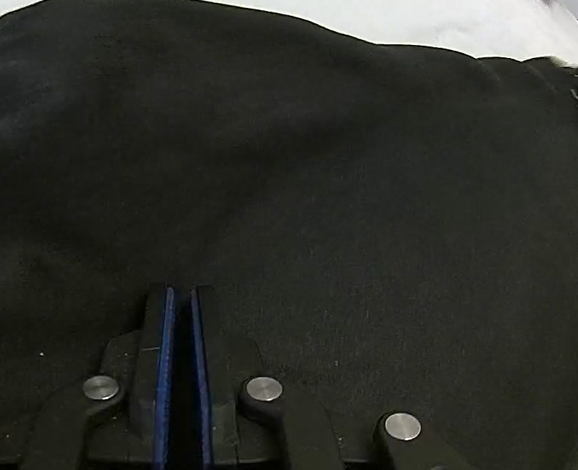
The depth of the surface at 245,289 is 4.9 inches.
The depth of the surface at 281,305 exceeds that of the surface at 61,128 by 1.0 inches.
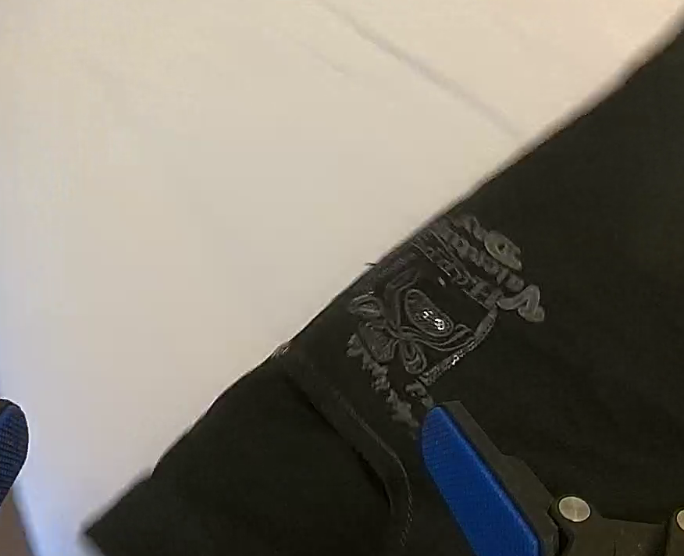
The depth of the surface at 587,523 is 2.8 inches.
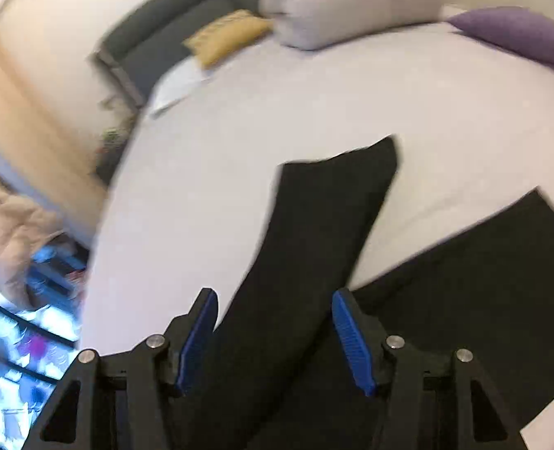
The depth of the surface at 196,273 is 12.4 inches.
